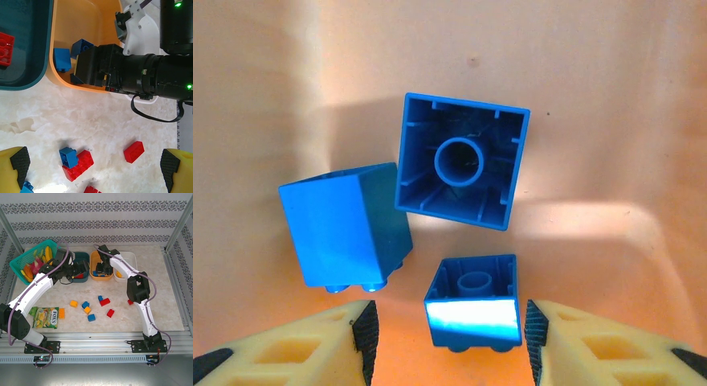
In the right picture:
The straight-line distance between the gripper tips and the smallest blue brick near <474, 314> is 0.8 centimetres.
